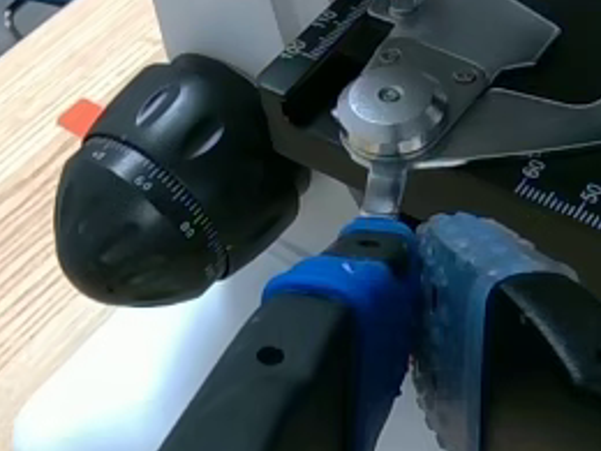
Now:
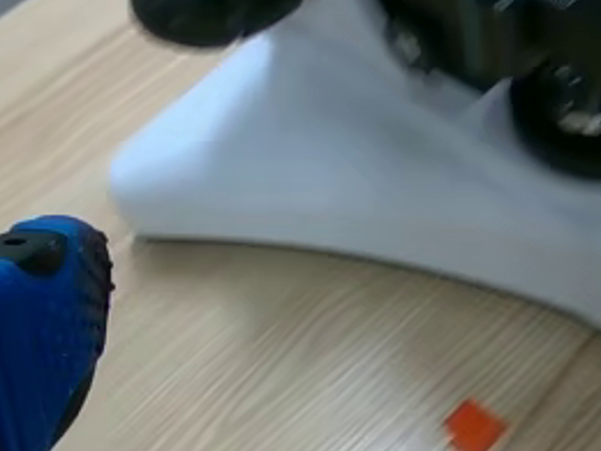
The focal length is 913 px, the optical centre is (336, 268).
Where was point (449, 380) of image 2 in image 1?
out of view
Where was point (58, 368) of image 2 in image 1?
on the gripper
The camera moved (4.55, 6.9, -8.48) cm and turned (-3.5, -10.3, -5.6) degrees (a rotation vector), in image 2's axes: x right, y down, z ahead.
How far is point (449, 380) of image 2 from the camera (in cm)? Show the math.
Match in image 1: out of view, so can't triangulate
Depth ≈ 34.8 cm
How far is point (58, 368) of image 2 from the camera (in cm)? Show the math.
Match in image 1: it moves with the camera, so can't triangulate
Depth ≈ 11.0 cm
